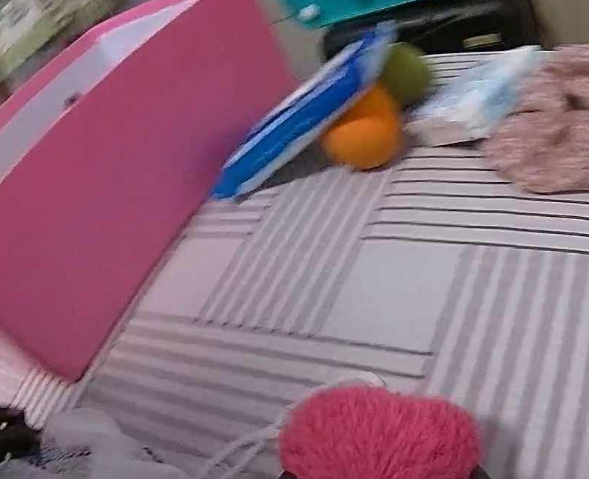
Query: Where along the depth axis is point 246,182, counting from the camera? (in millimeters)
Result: Looks like 333 millimeters.
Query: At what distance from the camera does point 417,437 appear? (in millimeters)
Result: 125 millimeters, roughly.
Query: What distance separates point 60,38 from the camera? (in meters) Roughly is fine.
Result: Roughly 1.13 meters from the viewpoint.
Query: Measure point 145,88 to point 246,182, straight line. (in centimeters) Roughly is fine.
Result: ~9 centimeters
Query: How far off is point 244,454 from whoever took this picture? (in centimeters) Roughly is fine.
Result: It's 21 centimeters away.
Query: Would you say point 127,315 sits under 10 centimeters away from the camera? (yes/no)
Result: no
